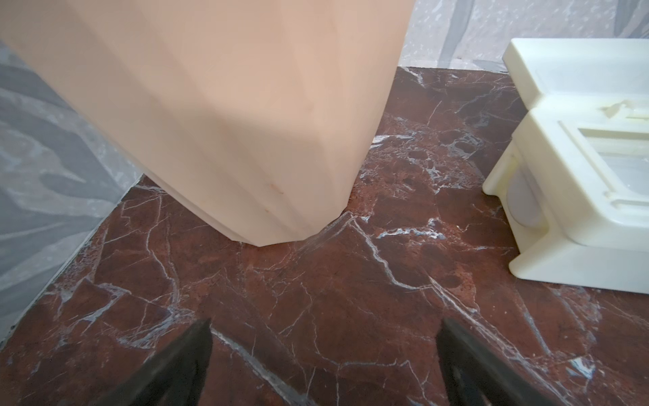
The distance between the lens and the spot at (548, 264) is 14.5 centimeters.
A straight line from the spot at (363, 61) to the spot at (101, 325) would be 22.7 centimeters long.
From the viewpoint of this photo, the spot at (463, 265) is 17.4 centimeters away.
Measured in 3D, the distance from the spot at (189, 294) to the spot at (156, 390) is 11.5 centimeters.
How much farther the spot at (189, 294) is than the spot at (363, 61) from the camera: 8.2 centimeters.
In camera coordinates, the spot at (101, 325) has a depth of 15.8 centimeters.
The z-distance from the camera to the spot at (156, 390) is 6.6 centimeters.
